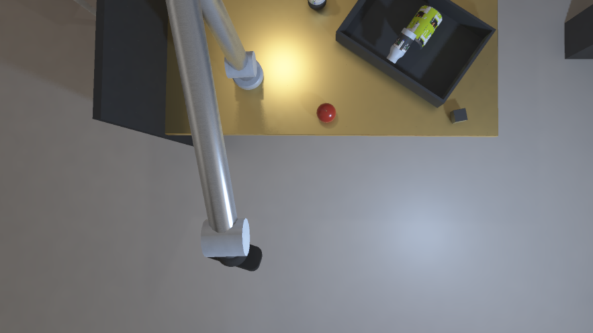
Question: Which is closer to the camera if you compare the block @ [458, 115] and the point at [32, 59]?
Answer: block @ [458, 115]

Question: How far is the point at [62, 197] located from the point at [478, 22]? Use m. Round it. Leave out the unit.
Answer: 2.0

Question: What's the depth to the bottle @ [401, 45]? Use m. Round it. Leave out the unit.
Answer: 1.2

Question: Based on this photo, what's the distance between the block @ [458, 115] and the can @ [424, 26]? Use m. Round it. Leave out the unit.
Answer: 0.3

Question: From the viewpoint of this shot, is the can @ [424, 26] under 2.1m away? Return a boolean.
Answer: True

